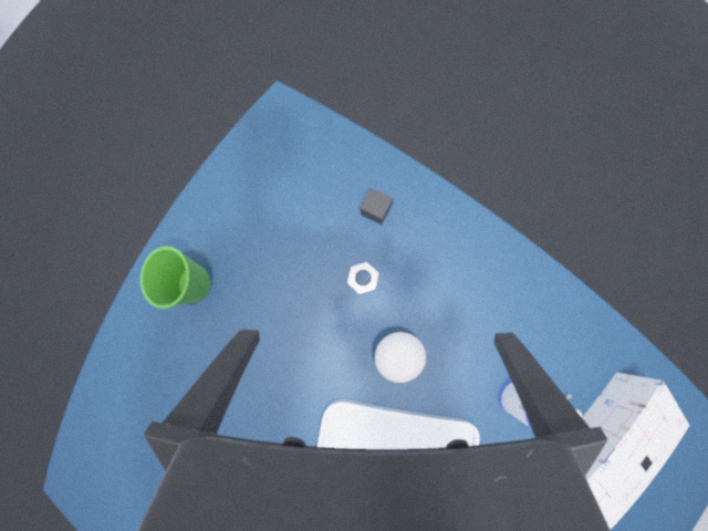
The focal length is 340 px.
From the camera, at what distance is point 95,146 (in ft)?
4.136

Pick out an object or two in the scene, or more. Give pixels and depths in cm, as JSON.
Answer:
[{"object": "cup", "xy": [170, 279], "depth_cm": 40.8}, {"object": "ball", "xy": [399, 357], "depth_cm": 34.7}, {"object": "nut", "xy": [356, 271], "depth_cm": 40.3}, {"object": "block", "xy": [376, 206], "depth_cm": 40.1}, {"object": "box", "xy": [633, 439], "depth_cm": 27.2}]

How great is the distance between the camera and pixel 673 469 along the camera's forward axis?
338 millimetres

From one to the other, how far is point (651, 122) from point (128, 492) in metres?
2.253

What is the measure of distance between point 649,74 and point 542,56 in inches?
30.55

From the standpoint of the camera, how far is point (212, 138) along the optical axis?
3.988 feet

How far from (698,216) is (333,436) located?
1.887 m

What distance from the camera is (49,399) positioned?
1.096m

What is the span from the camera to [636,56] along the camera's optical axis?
1.210 meters

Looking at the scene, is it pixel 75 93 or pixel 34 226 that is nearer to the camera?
pixel 34 226

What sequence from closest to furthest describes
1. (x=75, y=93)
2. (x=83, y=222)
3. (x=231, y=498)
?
(x=231, y=498) < (x=83, y=222) < (x=75, y=93)

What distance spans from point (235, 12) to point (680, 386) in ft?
6.897

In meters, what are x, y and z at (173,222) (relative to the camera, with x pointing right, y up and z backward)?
(-0.259, 0.060, -0.444)

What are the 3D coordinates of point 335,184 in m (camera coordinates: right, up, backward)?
(-0.024, 0.105, -0.438)

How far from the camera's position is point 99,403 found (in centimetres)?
41.1

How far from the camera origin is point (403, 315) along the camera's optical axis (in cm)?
40.9

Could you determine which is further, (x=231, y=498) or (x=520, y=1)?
(x=520, y=1)

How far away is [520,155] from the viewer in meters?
1.143
